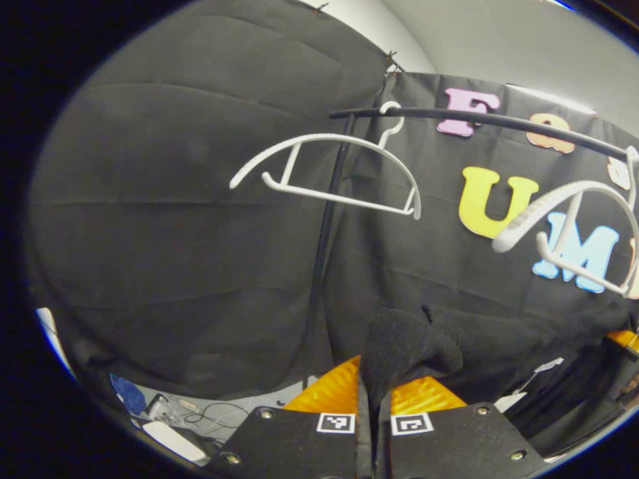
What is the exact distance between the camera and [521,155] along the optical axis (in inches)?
26.32

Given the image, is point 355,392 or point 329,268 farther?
point 329,268

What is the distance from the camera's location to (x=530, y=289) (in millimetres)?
585

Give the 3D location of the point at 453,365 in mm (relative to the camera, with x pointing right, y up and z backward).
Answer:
(75, -88, -105)

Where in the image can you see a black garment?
[489, 345]

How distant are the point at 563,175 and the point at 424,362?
1118mm

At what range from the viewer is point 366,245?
102.0 cm

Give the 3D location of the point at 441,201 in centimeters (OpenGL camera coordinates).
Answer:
(50.3, 18.5, -87.1)

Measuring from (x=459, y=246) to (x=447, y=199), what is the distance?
0.237 metres

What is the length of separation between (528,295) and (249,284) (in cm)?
106.5

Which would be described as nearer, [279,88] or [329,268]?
[279,88]

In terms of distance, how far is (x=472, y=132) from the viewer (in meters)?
0.804

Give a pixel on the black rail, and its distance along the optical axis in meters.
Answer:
(526, 125), 0.174 meters

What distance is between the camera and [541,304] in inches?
21.32

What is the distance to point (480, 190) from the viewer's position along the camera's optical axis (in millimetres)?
782

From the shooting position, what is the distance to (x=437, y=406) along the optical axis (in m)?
0.064

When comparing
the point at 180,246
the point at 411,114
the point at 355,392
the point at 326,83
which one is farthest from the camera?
the point at 326,83

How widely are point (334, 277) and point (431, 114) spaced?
36.81 inches

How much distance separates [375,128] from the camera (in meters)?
1.047
